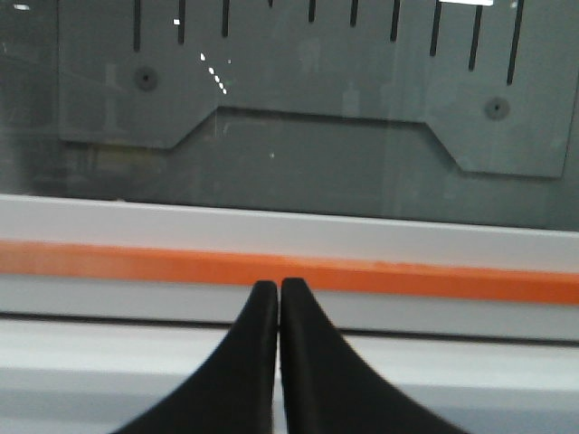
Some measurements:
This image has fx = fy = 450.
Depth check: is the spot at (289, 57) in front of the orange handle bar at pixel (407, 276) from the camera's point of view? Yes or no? No
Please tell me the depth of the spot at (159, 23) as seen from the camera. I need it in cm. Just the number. 101.9
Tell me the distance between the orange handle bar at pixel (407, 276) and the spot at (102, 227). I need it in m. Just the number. 0.263
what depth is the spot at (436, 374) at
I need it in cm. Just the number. 36.5
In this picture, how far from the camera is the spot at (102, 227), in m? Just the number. 0.381
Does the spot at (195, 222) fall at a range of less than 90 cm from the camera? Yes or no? Yes
